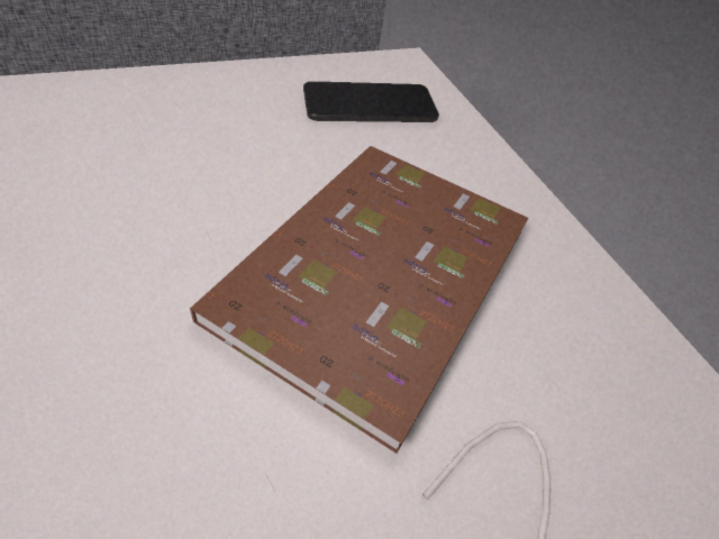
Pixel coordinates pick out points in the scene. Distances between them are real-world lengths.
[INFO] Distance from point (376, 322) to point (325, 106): 292mm
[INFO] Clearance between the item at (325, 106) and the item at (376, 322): 67mm
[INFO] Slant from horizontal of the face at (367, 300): 0°
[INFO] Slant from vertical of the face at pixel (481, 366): 90°
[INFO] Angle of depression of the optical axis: 49°
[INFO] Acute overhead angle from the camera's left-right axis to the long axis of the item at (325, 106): 9°
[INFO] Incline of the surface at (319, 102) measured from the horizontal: 0°
